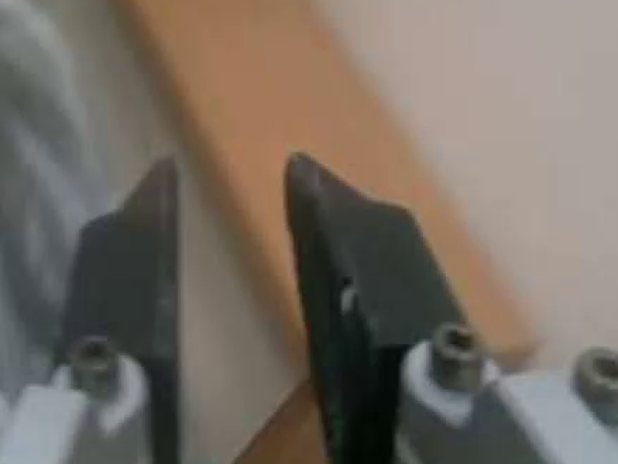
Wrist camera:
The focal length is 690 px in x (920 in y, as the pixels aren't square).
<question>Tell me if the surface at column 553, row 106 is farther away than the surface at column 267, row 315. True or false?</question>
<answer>True.</answer>
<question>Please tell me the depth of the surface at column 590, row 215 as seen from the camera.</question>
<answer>60.5 cm.</answer>
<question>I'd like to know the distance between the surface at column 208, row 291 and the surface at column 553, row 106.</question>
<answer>35.8 cm.</answer>
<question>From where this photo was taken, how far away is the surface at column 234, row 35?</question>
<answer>52.5 cm.</answer>
